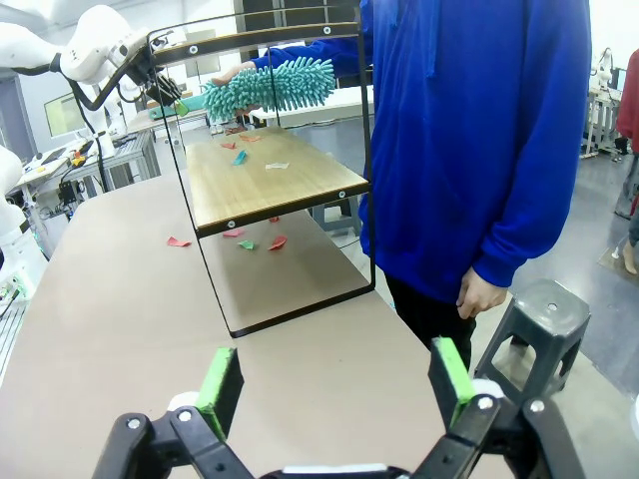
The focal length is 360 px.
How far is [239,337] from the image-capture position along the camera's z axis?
0.441 metres

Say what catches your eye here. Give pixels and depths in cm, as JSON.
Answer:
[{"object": "stool", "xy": [540, 319], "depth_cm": 92.6}]

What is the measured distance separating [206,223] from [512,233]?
39.7 centimetres

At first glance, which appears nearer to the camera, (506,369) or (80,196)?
(506,369)

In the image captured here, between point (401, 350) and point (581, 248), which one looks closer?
point (401, 350)

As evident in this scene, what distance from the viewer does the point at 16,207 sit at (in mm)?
740

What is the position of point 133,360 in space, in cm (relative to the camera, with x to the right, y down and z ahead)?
(-24.7, 15.0, 41.5)

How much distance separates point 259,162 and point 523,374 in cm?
119.3

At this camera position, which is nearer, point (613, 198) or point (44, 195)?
point (44, 195)

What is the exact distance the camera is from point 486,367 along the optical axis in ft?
3.735

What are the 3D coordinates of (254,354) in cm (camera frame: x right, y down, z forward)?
(-7.9, 12.9, 41.4)

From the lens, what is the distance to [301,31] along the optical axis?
0.994ft

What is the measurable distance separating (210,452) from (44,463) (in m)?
0.402

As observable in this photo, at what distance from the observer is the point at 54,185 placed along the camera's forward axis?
194.8cm

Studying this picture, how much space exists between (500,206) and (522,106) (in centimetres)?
15.0

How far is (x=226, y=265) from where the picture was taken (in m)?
0.583

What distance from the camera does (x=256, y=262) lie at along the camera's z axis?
58.2cm

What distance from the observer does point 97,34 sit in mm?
542
